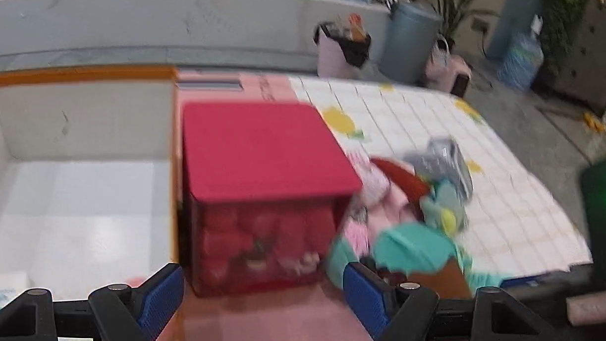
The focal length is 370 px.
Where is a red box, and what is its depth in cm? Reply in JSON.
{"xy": [271, 185], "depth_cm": 23.4}
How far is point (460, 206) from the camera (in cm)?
37.4
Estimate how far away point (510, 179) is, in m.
0.489
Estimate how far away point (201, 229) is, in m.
0.243
